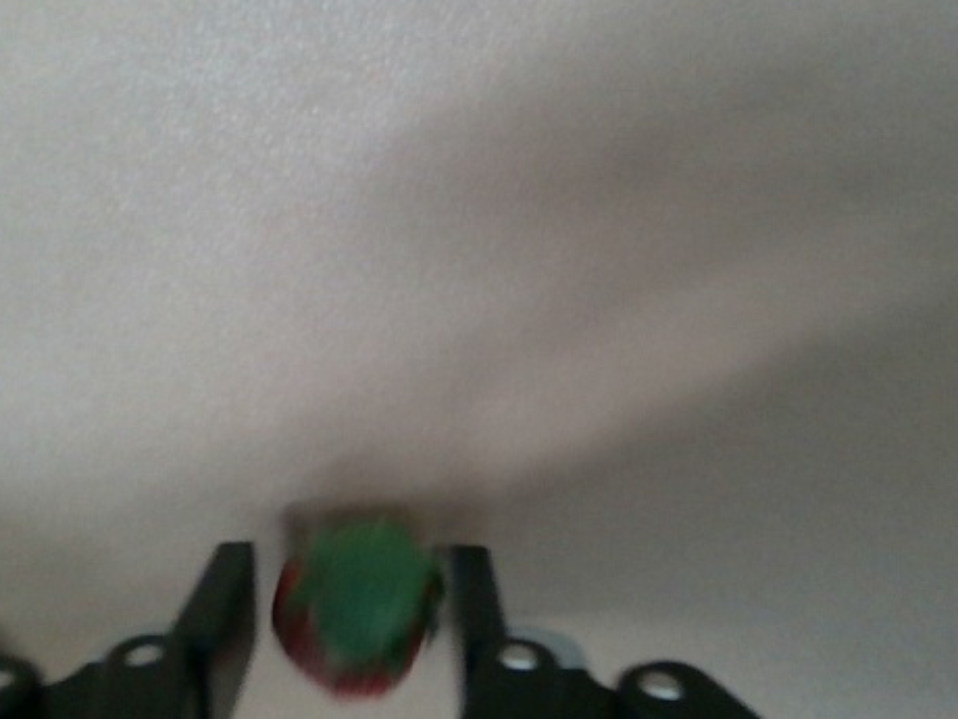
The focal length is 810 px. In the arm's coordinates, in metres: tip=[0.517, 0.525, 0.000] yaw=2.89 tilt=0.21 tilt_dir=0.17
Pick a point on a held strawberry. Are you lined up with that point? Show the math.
Held strawberry: at (359, 617)
Where the gripper would land: (356, 590)
Gap right in the picture ~ 0.006 m
Gap up in the picture ~ 0.007 m, after correcting for the viewing angle (in raw pixels, the point is below the landing spot)
Picture right, in the arm's axes = (cos(yaw), sin(yaw)) = (cos(2.89), sin(2.89)) = (-0.969, 0.249)
Picture up, in the arm's axes = (-sin(yaw), cos(yaw)) = (-0.249, -0.969)
Move = gap right * picture right + gap up * picture up = 0.006 * (-0.969, 0.249) + 0.007 * (-0.249, -0.969) = (-0.008, -0.005) m
Target = tip + move = (0.517, 0.525) + (-0.008, -0.005) = (0.509, 0.520) m
Distance to move = sqrt((-0.008)**2 + (-0.005)**2) = 0.009 m
Lined up (within 0.02 m)? 0.009 < 0.02, so yes
